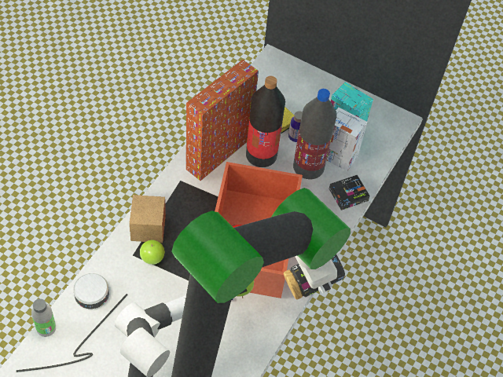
Q: what depth is the can seen at <91, 290> at
[A] 2.0 feet
[B] 3.7 feet
[C] 12.8 feet
[D] 6.9 feet
A: D
Q: nearer the camera? the spot at <330, 202> or the spot at <134, 55>
[A] the spot at <134, 55>
[B] the spot at <330, 202>
A: B
Q: From the camera's point of view, is the box seen at <219, 119> more than 10 feet away?
[A] Yes
[B] No
A: B
